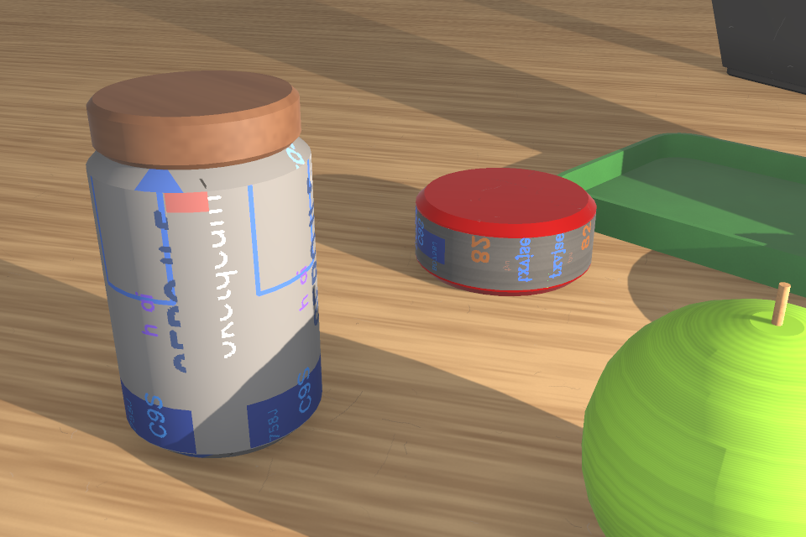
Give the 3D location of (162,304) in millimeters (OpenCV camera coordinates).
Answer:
(-70, 11, 254)

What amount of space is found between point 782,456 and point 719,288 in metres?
0.227

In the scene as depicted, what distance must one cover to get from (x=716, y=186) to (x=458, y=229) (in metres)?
0.211

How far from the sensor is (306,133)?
24.61 inches

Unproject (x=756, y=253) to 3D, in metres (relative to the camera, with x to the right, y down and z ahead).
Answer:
(0.162, -0.007, 0.398)

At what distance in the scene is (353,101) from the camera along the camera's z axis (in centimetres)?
70.9

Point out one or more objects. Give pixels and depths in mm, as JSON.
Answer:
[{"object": "jar", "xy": [208, 257], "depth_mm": 247}]

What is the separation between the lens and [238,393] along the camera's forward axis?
10.54 inches

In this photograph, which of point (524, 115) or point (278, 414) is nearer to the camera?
point (278, 414)

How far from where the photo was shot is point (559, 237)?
1.240ft

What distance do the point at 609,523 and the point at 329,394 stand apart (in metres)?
0.132

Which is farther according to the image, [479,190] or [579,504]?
[479,190]

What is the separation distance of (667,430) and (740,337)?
0.029 meters

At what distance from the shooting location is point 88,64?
0.845 m

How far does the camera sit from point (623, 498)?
7.95 inches

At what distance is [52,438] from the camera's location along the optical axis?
293 mm

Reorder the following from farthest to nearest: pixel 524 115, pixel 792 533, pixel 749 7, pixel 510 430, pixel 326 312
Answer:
pixel 749 7
pixel 524 115
pixel 326 312
pixel 510 430
pixel 792 533

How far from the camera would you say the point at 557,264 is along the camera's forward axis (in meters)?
0.383
